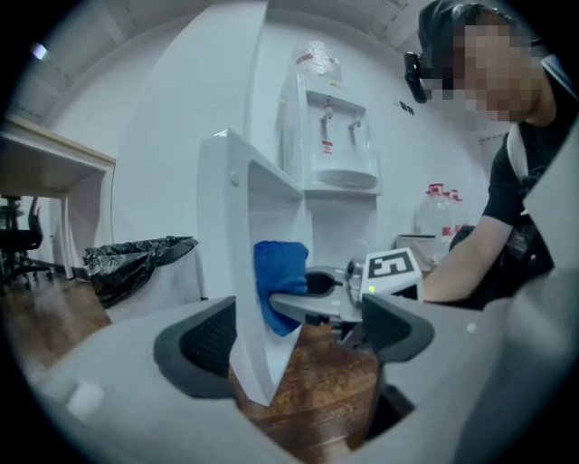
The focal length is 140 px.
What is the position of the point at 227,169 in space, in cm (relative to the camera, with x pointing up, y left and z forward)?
(4.7, 4.9, 9.2)

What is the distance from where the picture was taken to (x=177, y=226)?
1.064 feet

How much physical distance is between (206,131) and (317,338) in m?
0.679

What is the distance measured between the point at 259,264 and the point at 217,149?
13.0cm

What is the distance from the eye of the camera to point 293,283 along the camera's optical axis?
16.4cm

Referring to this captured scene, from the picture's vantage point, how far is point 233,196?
10.2cm

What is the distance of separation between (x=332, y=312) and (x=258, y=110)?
0.862 metres

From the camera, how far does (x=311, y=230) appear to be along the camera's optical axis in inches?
15.65

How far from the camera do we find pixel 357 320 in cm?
11.3

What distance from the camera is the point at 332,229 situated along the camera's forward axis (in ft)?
1.664

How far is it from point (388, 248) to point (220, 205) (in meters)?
0.953

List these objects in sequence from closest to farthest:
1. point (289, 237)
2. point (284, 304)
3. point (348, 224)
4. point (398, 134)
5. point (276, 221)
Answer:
point (284, 304) < point (276, 221) < point (289, 237) < point (348, 224) < point (398, 134)

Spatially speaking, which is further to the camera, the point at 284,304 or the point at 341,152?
the point at 341,152

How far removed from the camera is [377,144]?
1.294 ft

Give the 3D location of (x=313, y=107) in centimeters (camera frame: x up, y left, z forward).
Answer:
(41.5, -7.0, 36.1)

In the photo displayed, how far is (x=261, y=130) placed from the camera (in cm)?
57.4

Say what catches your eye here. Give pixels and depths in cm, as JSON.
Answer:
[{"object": "cloth", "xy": [279, 282], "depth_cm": 16.5}]

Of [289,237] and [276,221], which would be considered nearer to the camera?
[276,221]
